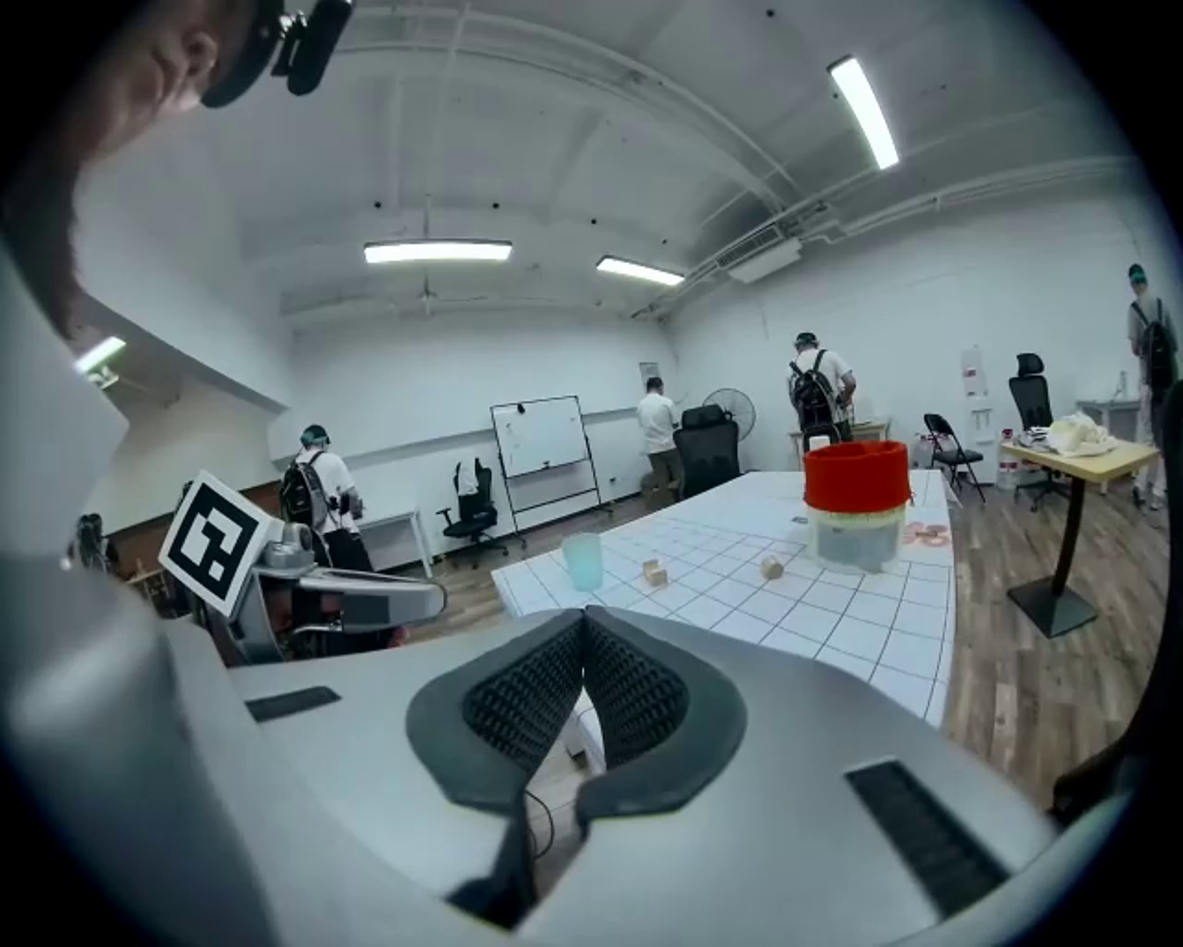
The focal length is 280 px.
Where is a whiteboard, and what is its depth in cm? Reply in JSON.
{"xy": [540, 435], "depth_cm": 354.8}
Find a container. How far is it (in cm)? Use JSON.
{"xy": [581, 550], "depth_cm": 51.1}
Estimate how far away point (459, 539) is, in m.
3.28
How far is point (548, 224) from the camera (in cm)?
235.9
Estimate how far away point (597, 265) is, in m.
2.52
